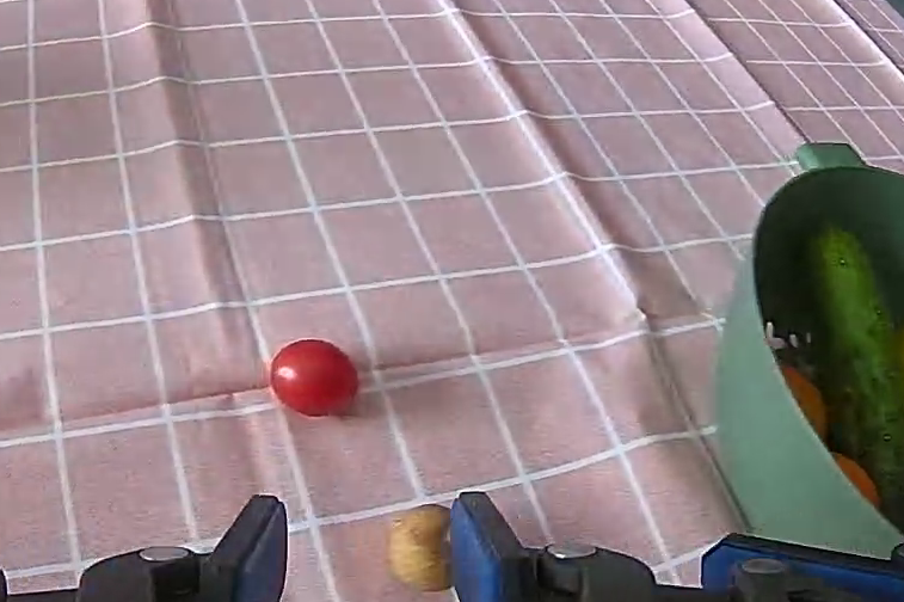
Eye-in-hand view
For the little brown fruit and the pink checked cloth, whose distance to the camera is larger?
Answer:
the pink checked cloth
Does the red cherry tomato stretch wider than 4 cm? True or false?
Answer:
false
Tell me how far into the scene the green bowl sits, measured from the camera. Measure in cm.
Answer:
33.0 cm
